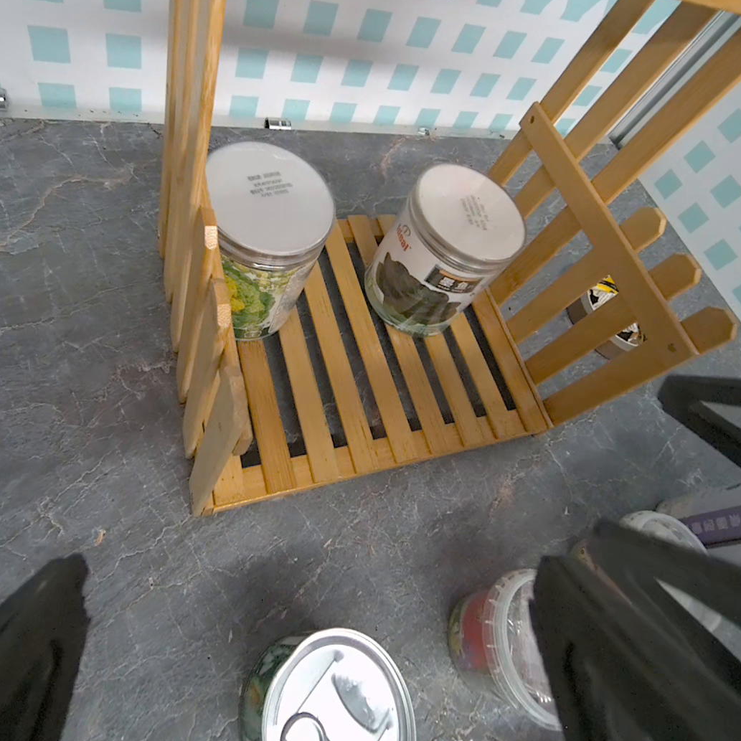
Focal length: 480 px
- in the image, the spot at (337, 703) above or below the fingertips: Below
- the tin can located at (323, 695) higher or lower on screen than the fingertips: Lower
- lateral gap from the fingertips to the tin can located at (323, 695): Right by 0.9 centimetres
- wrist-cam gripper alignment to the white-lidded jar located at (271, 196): Left by 2.0 centimetres, then up by 1.8 centimetres
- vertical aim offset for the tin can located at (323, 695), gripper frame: Down by 16.5 centimetres
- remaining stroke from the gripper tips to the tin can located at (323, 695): 6.5 centimetres
